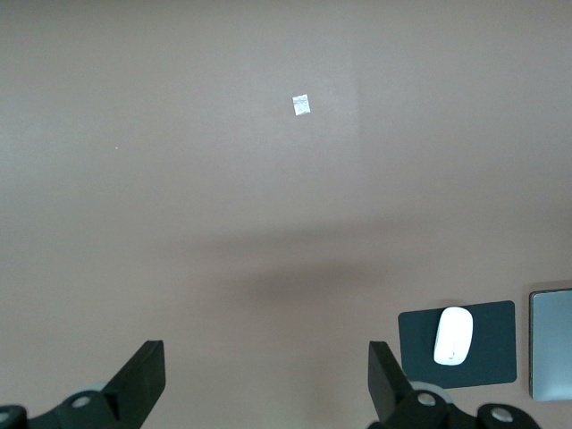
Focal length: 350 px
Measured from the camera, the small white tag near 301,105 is 0.568 meters away.
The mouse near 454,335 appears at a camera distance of 0.620 meters.
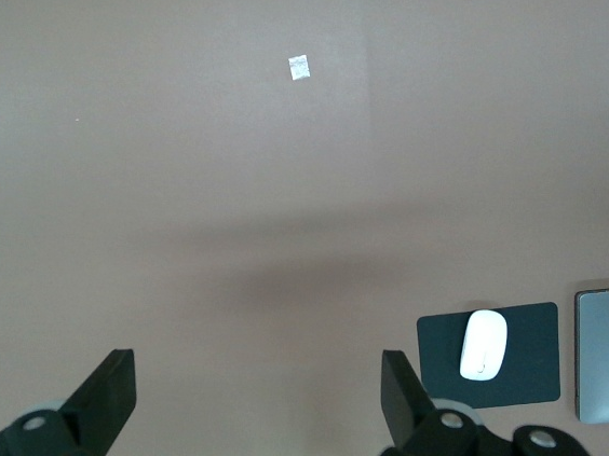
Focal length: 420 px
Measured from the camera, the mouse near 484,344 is 0.621 meters away.
